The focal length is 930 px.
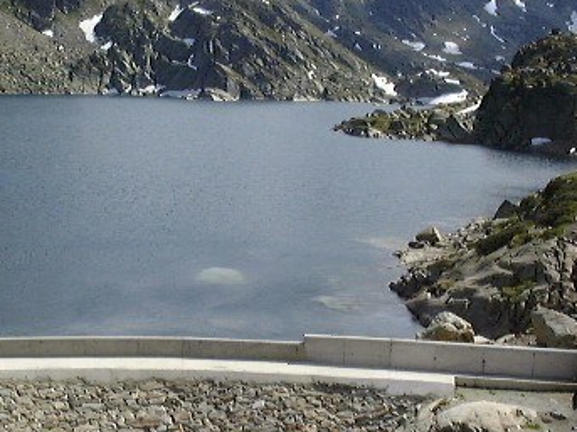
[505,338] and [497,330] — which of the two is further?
[497,330]

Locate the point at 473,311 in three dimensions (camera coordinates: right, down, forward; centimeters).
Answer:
(991, 519, 5100)

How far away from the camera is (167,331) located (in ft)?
163

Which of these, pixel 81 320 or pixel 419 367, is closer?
pixel 419 367

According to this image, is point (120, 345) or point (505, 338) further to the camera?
point (505, 338)

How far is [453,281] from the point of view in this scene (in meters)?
57.0

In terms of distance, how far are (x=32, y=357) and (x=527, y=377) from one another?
14.0 meters

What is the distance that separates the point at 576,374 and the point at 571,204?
118 feet

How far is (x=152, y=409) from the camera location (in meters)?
24.9

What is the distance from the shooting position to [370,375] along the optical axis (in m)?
25.9

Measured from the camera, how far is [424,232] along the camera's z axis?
77.3 metres

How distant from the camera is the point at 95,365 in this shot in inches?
999

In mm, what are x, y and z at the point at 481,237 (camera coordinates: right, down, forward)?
(14033, 1646, 69469)

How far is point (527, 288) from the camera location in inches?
1927

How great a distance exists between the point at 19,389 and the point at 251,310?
104 ft

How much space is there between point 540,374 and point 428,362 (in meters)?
3.14

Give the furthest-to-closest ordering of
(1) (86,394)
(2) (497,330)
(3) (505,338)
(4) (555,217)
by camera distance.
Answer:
(4) (555,217) → (2) (497,330) → (3) (505,338) → (1) (86,394)

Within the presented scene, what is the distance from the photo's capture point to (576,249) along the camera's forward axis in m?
51.5

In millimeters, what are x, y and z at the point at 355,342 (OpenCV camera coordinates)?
(1925, 3640, 26938)

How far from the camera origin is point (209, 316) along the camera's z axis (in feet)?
175

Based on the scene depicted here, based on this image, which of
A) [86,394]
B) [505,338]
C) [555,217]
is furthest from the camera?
[555,217]

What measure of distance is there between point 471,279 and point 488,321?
221 inches

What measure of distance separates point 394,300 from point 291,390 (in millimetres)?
35138
